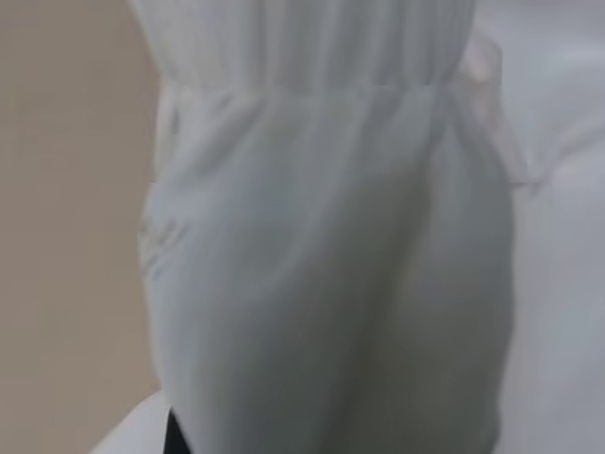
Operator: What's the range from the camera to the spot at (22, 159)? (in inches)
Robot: That's 11.0 in.
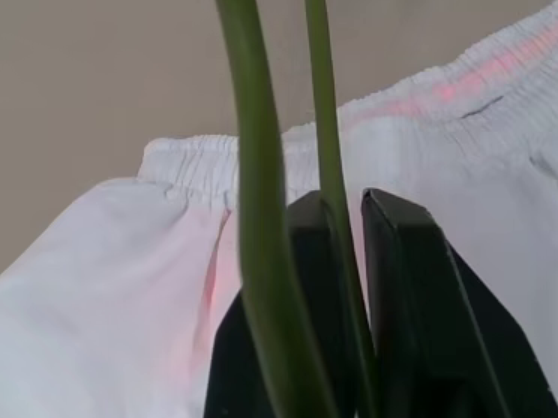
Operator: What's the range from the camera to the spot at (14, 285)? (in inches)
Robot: That's 8.9 in.
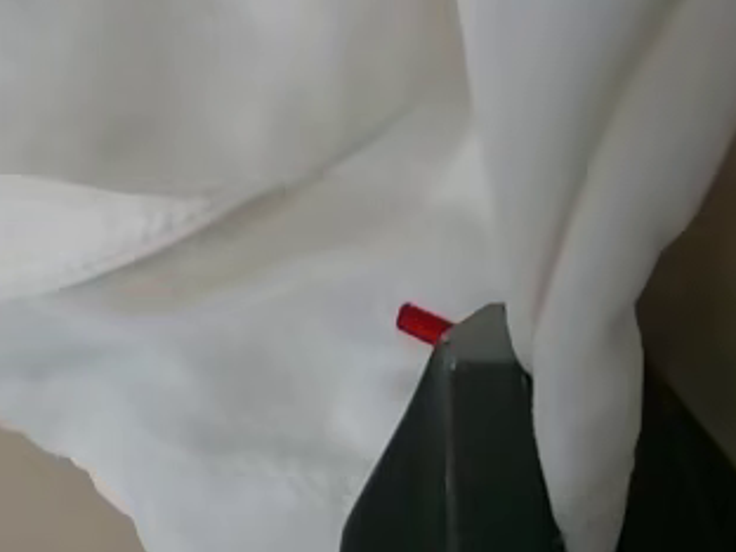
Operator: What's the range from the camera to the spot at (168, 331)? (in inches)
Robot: That's 4.7 in.
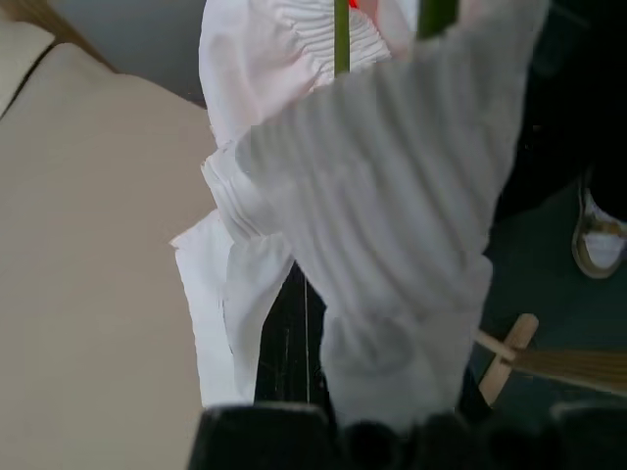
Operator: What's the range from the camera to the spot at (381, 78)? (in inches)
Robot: That's 2.6 in.
